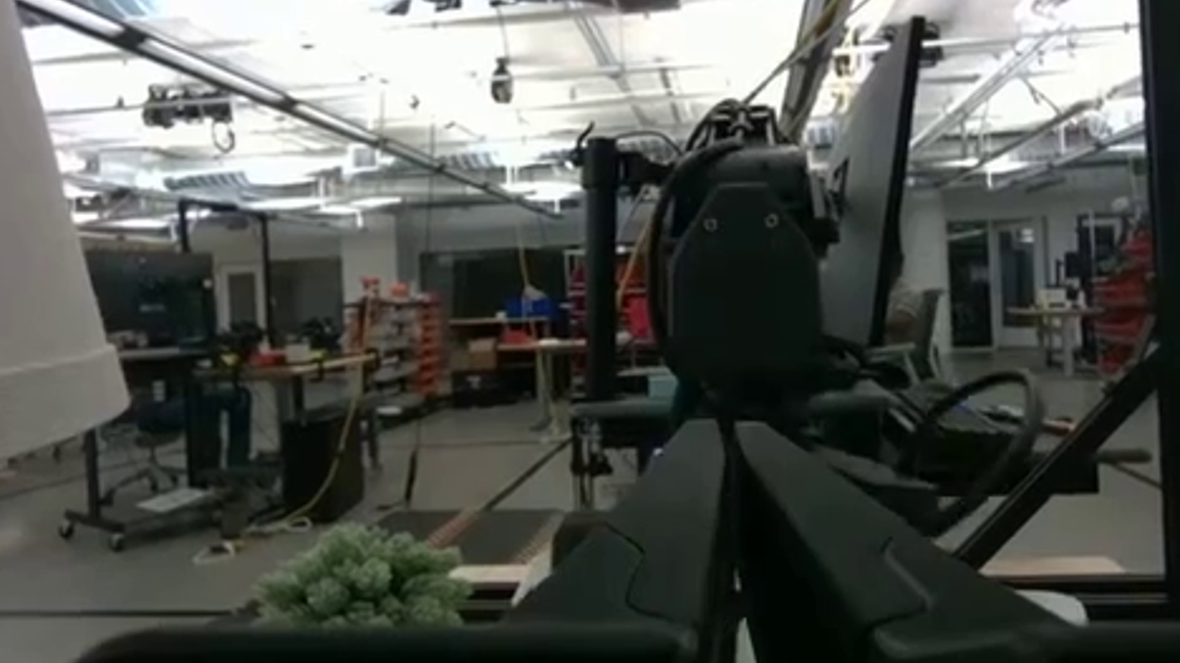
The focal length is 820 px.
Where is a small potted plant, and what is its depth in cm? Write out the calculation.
Pixel: (369, 581)
Edge pixels: (266, 576), (450, 576)
Size in pixels = 450 - 266 = 184 px
Physical size ~ 11.5 cm
Depth = focal length * physical size / size in pixels = 820 * 11.5 / 184 = 51.2 cm
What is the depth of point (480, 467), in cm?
376.6
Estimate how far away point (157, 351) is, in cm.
382.9
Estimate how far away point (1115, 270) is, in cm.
473.1
